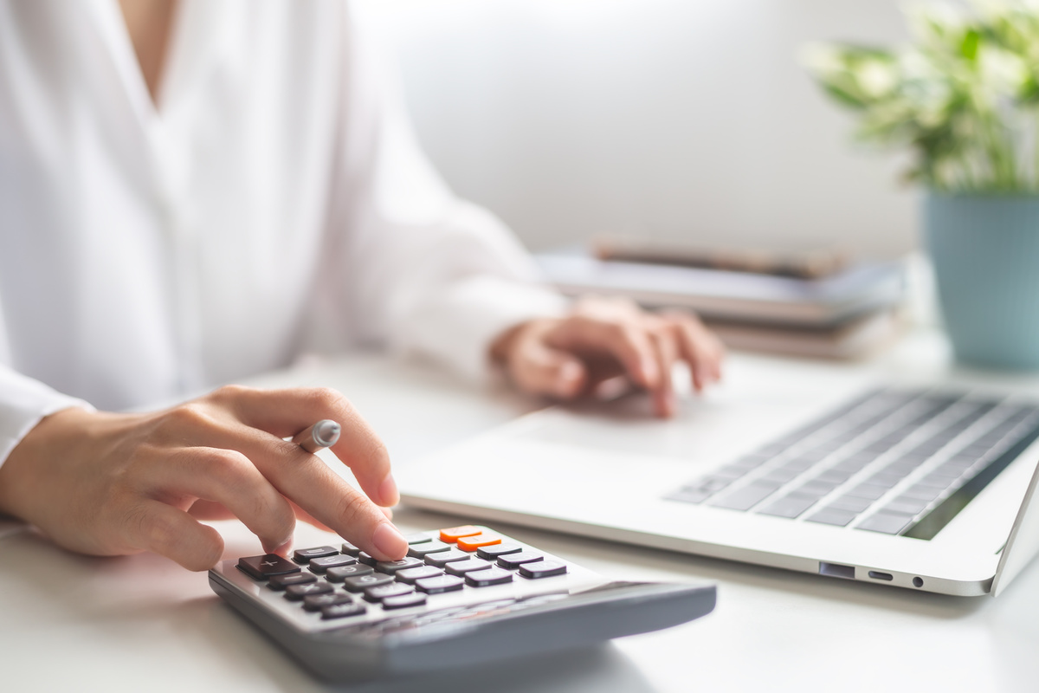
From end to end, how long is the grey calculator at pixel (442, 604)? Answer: ~171 millimetres.
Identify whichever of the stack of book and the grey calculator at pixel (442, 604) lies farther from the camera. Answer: The stack of book.
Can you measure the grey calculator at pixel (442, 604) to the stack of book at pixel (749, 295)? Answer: ~508 millimetres.
